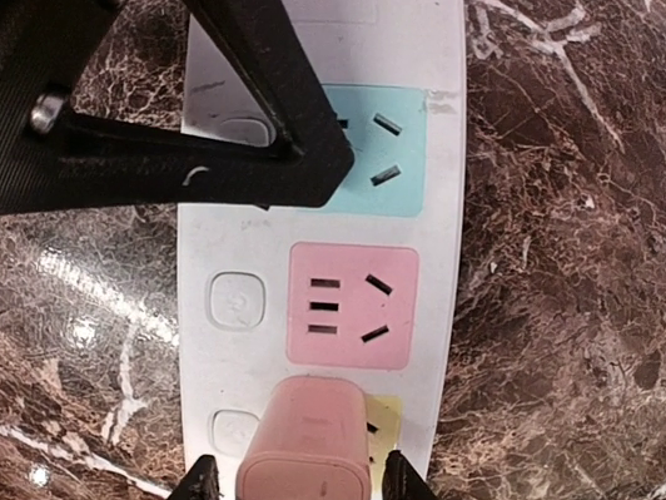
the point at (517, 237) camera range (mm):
140
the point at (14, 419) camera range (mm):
155
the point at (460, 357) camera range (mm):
145
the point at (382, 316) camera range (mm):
113
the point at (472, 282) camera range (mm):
142
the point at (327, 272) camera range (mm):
112
